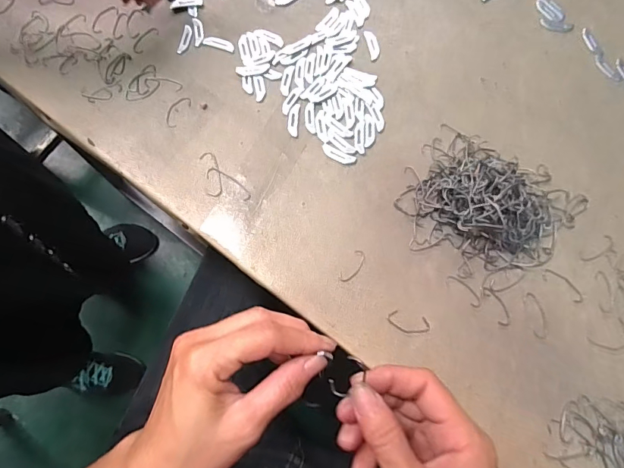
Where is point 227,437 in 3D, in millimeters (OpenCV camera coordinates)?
(-46, 108, 235)

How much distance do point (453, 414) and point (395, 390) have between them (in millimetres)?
31

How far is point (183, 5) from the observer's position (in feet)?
1.476

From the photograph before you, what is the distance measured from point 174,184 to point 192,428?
0.241 m

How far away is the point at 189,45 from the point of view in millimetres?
441

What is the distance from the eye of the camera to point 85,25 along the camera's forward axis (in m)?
0.437

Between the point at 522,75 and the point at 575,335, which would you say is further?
the point at 522,75

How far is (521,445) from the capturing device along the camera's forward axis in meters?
0.370

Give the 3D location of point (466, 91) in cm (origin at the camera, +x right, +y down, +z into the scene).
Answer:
(16.0, -15.0, 44.7)

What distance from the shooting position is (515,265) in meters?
0.403

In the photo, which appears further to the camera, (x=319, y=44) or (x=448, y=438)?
(x=319, y=44)

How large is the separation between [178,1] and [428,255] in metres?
0.381

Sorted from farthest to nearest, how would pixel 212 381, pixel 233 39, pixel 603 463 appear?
pixel 233 39 > pixel 603 463 > pixel 212 381

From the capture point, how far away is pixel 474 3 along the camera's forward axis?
18.66 inches

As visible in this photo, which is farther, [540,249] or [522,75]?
[522,75]

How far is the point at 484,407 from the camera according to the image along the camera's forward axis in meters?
0.374

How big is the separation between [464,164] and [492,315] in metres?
0.139

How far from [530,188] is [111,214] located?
3.355 feet

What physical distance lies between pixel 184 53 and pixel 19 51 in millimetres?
176

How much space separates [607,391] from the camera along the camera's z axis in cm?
38.3

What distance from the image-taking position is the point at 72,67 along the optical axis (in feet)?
1.398

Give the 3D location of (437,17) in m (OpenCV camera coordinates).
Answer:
(0.138, -0.240, 0.465)

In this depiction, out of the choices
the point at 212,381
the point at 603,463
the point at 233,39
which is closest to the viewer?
the point at 212,381
